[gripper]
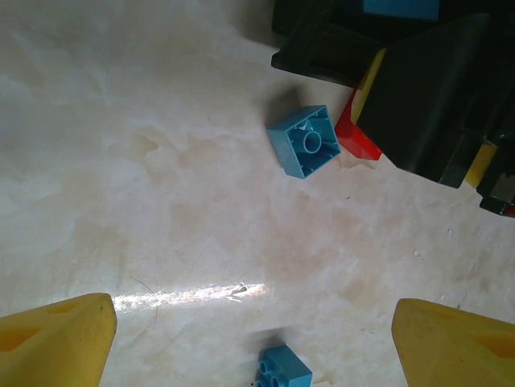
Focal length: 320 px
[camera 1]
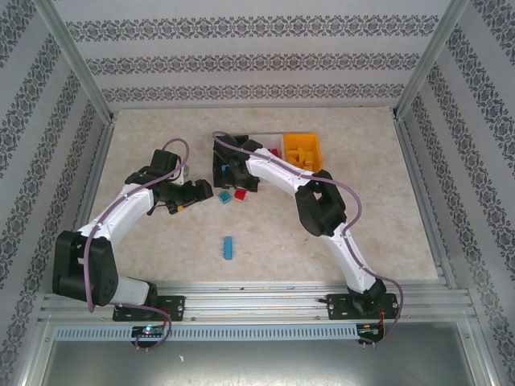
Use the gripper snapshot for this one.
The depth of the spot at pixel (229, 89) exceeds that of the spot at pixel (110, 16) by 3.4cm.
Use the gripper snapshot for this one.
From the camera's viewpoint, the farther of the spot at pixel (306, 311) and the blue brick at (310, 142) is the spot at pixel (306, 311).
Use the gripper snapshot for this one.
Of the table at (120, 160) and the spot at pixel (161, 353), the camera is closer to the table at (120, 160).
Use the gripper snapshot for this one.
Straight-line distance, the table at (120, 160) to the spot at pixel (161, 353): 11.7cm.
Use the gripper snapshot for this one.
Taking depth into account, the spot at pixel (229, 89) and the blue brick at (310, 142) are 5.6cm apart.
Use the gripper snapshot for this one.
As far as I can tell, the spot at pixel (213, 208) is 18.6cm from the camera.
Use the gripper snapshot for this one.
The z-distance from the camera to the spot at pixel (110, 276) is 16.6cm.
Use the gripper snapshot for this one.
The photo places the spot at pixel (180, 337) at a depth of 19.4cm.
